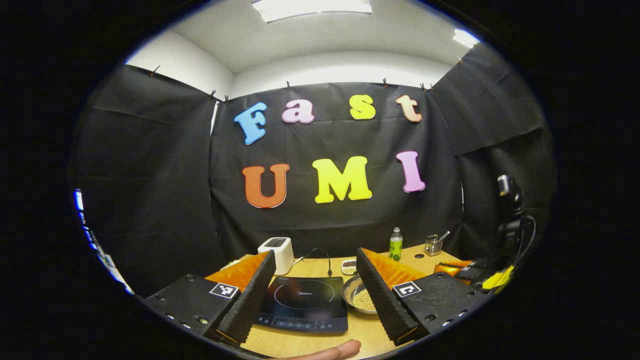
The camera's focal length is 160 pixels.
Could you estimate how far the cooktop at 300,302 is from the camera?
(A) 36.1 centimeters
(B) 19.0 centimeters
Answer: A
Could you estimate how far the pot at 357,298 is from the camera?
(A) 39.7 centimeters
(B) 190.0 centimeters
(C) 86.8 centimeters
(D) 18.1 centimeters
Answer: A
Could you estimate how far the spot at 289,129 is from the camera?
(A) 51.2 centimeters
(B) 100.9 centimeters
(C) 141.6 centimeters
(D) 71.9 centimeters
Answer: B
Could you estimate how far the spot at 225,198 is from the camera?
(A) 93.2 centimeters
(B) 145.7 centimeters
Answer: A
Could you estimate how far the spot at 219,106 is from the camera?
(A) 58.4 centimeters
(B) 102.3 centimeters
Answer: B
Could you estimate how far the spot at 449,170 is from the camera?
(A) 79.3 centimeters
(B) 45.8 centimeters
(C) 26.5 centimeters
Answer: A
